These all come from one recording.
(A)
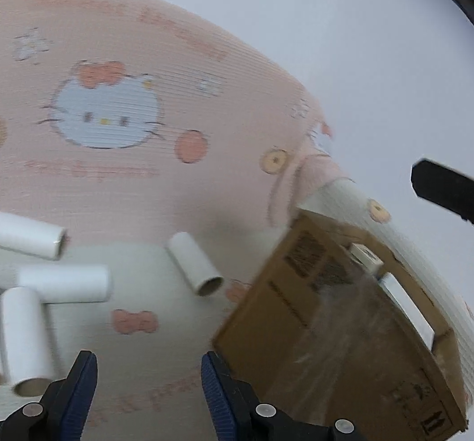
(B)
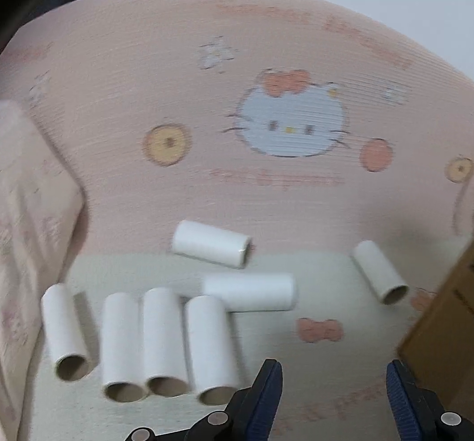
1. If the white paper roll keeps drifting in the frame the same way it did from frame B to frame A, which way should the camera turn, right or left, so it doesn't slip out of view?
left
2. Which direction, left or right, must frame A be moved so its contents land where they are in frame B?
right
